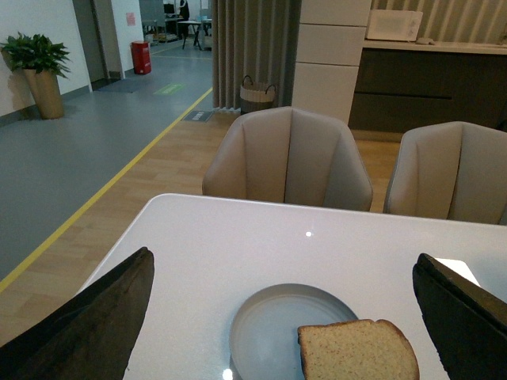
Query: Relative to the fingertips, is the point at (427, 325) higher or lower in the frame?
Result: lower
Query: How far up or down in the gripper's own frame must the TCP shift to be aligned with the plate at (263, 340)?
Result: 34 cm down
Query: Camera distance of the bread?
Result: 41 cm
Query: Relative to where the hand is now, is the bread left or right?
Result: right
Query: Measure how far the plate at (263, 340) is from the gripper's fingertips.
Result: 40 cm
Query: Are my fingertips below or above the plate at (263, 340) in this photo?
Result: above
